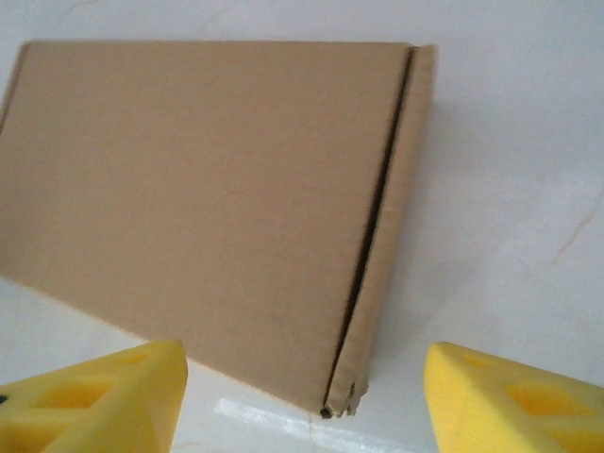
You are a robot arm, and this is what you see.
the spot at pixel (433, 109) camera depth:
20.0 centimetres
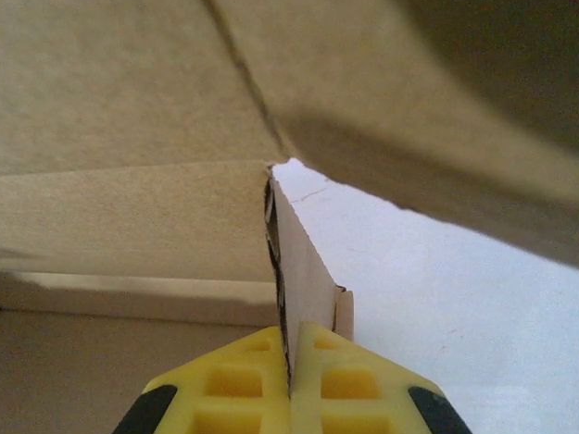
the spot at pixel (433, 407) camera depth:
5.8 centimetres
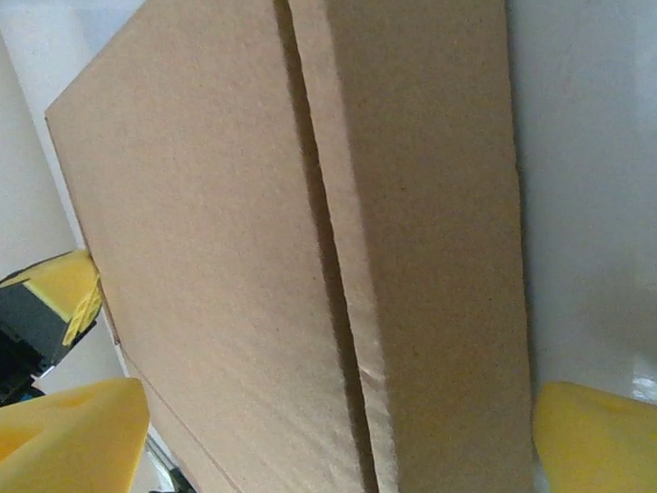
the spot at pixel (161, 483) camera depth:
76.0 centimetres
